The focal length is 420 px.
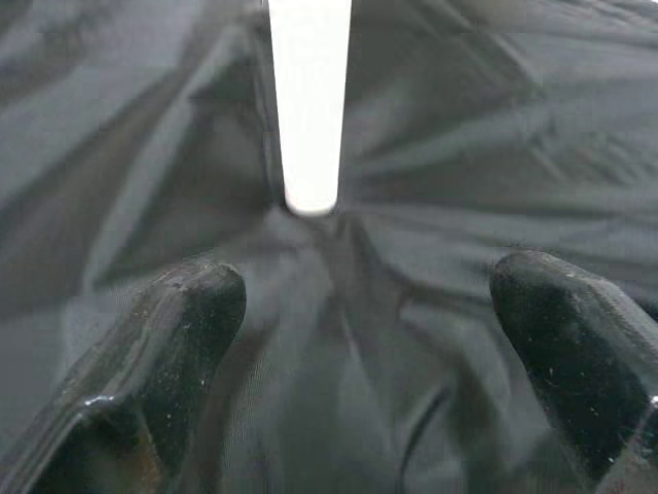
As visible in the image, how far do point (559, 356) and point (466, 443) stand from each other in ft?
0.224

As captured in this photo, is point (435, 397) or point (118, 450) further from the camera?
point (435, 397)

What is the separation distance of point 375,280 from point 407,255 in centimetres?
1.5

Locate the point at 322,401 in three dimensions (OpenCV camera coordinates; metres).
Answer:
(-0.003, 0.050, 0.134)

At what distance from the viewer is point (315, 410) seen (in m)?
0.133

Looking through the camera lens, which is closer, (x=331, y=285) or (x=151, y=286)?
(x=151, y=286)

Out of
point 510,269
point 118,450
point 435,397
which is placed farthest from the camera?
point 435,397

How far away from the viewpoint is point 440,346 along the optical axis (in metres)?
0.141

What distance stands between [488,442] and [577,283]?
7.7cm

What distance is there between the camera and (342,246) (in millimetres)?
159

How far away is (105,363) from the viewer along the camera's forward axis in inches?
2.39

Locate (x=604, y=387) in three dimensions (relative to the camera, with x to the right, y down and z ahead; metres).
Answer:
(0.043, 0.022, 0.066)

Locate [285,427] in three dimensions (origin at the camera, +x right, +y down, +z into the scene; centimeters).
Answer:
(-1.5, 5.6, 12.9)

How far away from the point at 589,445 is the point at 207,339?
6.7cm

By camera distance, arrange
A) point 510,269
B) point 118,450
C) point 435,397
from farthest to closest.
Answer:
1. point 435,397
2. point 510,269
3. point 118,450

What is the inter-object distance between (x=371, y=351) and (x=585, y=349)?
0.079 meters

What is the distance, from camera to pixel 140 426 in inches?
2.35

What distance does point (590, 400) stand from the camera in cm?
6.8

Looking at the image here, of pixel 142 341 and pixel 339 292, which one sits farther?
pixel 339 292

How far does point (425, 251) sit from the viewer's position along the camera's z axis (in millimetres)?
156

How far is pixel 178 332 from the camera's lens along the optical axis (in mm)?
68

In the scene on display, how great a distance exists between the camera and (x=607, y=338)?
6.6 centimetres

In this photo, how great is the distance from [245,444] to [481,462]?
0.072 m
